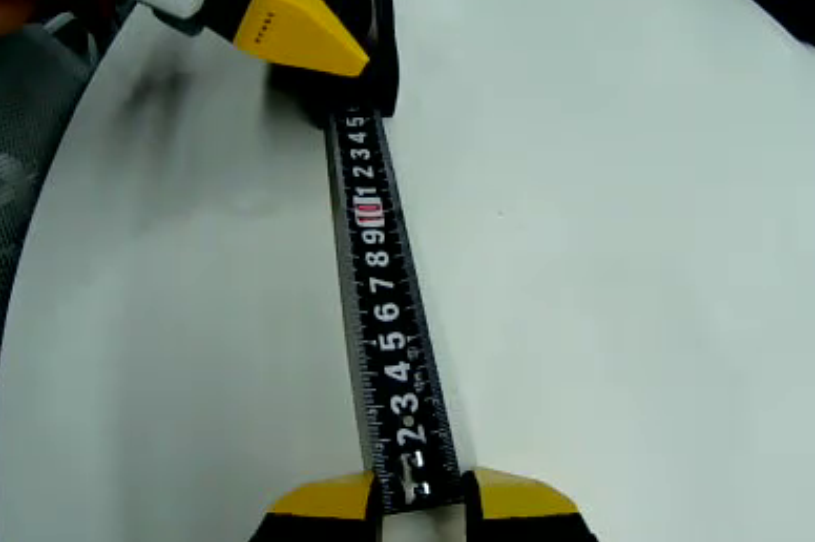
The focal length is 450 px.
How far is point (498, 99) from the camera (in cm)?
20.0
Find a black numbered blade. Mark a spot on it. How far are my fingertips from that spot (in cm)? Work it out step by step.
Where the fingertips would meet: at (422, 468), depth ≈ 12.5 cm
Black numbered blade: at (400, 400), depth ≈ 12.4 cm
Forward = object depth - fingertip depth = 12.4 - 12.5 = -0.1 cm
Right of the fingertips ≈ -0.7 cm
Down from the fingertips ≈ -2.3 cm
Straight-line distance = √(forward² + right² + down²) = √((-0.1)² + (-0.7)² + (-2.3)²) = 2.4 cm
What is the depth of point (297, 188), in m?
0.178
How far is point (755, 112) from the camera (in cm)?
20.1
